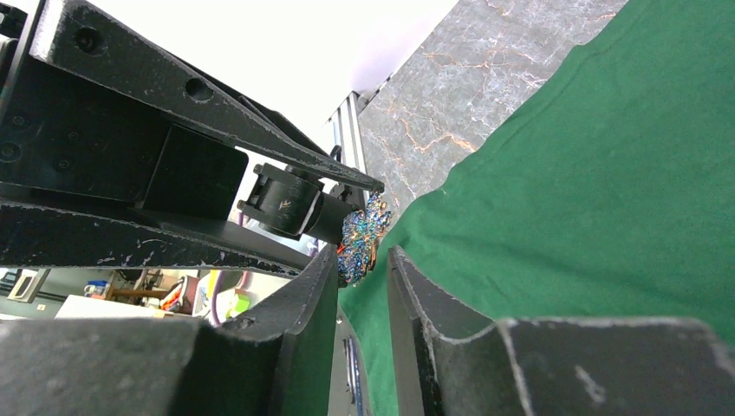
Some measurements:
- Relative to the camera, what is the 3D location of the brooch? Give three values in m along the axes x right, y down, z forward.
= 0.000, 0.006, 0.156
